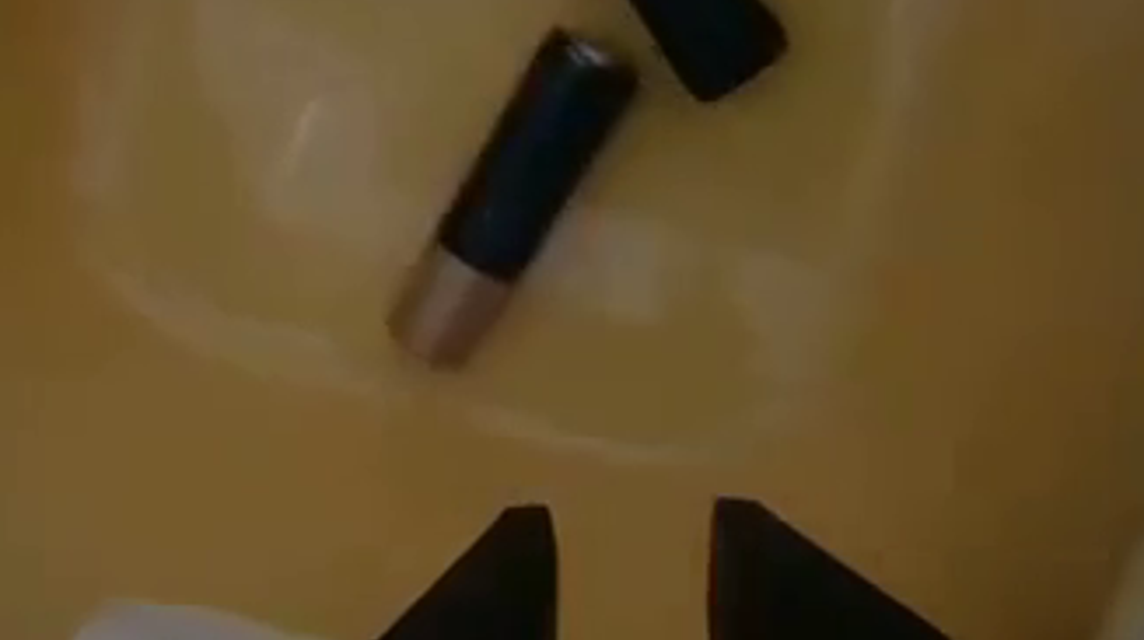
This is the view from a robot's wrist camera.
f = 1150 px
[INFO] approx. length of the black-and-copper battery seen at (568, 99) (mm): 50
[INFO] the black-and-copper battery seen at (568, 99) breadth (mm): 13
